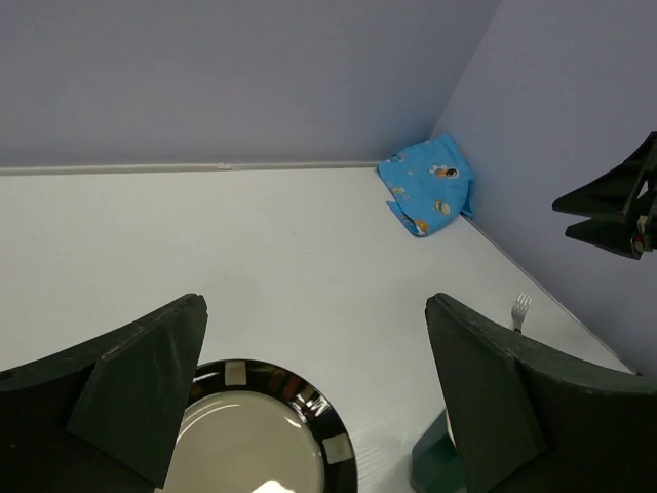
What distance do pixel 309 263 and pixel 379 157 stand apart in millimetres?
485

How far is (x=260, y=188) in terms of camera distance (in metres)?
0.755

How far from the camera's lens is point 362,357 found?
534 mm

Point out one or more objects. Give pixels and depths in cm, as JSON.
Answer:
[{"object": "plate", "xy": [261, 443], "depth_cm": 40.2}]

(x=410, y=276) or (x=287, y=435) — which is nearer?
(x=287, y=435)

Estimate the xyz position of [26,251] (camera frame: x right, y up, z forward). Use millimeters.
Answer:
(-376, 2, 489)

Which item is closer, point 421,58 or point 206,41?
point 206,41

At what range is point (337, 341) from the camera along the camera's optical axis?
1.773ft

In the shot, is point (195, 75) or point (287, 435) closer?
point (287, 435)

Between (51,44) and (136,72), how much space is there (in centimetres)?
10.6

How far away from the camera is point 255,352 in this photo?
19.14 inches

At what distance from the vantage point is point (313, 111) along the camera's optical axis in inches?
32.30

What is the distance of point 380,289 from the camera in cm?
65.0

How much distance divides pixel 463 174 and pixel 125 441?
3.157 ft

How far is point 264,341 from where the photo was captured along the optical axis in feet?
1.646

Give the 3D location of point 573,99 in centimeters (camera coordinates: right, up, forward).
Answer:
(47.0, 29.8, 77.2)

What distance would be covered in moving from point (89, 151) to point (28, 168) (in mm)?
89

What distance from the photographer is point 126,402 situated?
0.301ft
